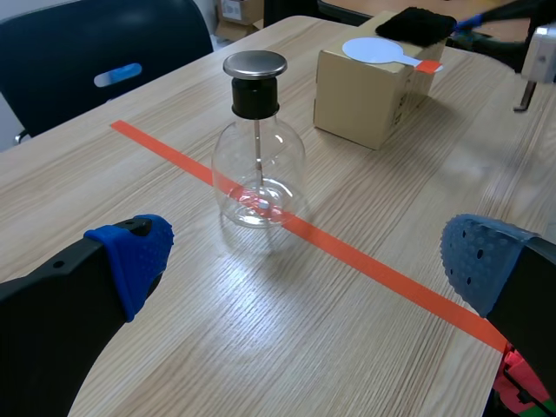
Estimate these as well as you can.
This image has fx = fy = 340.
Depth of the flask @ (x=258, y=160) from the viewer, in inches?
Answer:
11.4
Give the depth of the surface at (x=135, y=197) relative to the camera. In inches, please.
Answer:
15.1
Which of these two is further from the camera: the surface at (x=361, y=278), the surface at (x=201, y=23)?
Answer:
surface at (x=201, y=23)
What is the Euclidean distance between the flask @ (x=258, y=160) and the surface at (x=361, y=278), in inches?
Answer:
5.5
